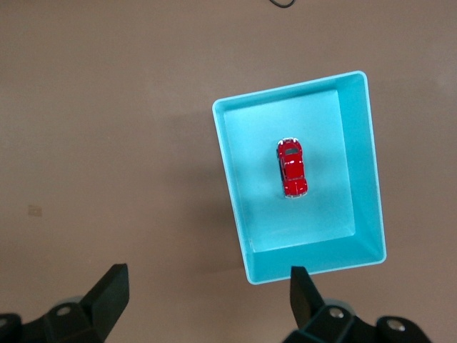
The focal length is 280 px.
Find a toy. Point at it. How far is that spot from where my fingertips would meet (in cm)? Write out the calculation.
Where the fingertips would meet: at (212, 273), depth ≈ 16.4 cm
Toy: at (289, 151), depth ≈ 50.7 cm
Ahead = object depth - fingertip depth = 50.7 - 16.4 = 34.3 cm
Right of the fingertips ≈ 11.9 cm
Down from the fingertips ≈ -9.8 cm
Distance = √(ahead² + right² + down²) = √(34.3² + 11.9² + (-9.8)²) = 37.6 cm
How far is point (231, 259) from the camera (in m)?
0.581
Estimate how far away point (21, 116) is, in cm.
54.5
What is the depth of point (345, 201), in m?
0.552
